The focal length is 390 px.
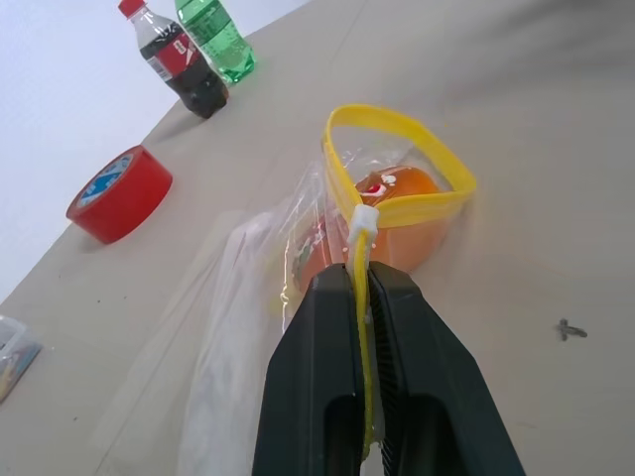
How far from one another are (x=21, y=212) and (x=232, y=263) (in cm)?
48.2

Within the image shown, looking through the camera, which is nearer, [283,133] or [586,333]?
[586,333]

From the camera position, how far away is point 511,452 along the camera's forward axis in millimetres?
54

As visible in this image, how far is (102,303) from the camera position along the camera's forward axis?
336mm

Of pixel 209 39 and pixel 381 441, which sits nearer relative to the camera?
pixel 381 441

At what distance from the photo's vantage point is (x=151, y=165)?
0.428 meters

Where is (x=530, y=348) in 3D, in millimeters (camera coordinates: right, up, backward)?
(70, -36, -127)

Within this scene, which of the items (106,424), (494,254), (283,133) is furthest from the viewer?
(283,133)

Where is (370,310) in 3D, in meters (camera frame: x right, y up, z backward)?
(0.011, -0.015, -0.083)

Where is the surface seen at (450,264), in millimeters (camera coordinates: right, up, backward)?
(57, -10, -167)

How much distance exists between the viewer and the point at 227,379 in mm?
193

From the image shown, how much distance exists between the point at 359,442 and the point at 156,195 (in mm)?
412

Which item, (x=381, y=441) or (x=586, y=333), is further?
(x=586, y=333)

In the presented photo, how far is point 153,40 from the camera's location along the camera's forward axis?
453 mm

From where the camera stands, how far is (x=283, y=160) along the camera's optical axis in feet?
1.055

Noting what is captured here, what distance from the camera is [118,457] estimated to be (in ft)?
0.659

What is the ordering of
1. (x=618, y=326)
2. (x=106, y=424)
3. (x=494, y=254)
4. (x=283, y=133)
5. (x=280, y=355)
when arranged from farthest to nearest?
(x=283, y=133) → (x=106, y=424) → (x=494, y=254) → (x=618, y=326) → (x=280, y=355)

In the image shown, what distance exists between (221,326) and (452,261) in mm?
133

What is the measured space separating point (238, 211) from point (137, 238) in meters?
0.150

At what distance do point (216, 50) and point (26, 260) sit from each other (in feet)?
1.339

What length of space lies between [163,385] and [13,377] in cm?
19.9

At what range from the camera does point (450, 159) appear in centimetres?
19.4

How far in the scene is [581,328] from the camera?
0.123 metres
